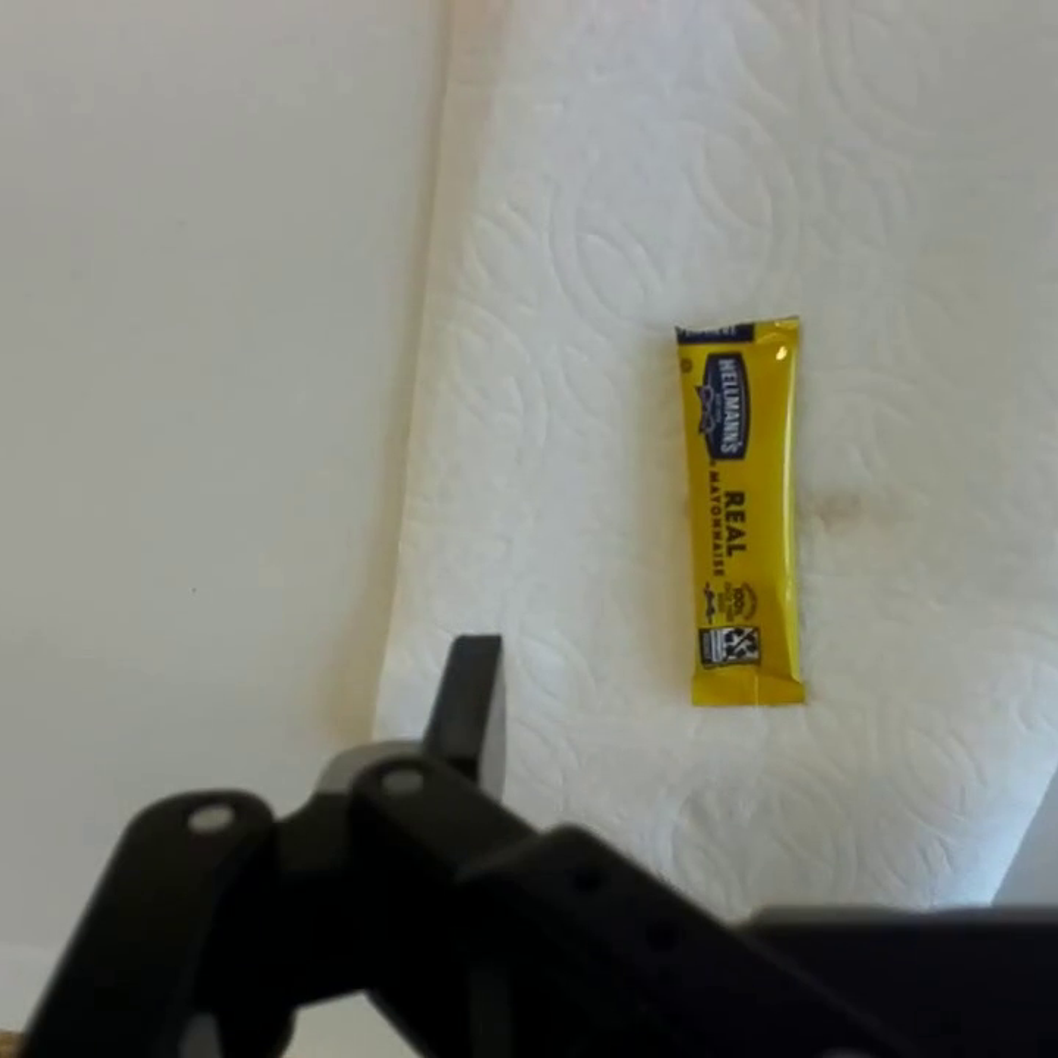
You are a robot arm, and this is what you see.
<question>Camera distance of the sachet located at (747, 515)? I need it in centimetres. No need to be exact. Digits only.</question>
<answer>26</answer>
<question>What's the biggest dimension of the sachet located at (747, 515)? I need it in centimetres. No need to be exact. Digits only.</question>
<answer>10</answer>
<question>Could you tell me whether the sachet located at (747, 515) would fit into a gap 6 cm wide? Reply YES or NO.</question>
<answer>YES</answer>
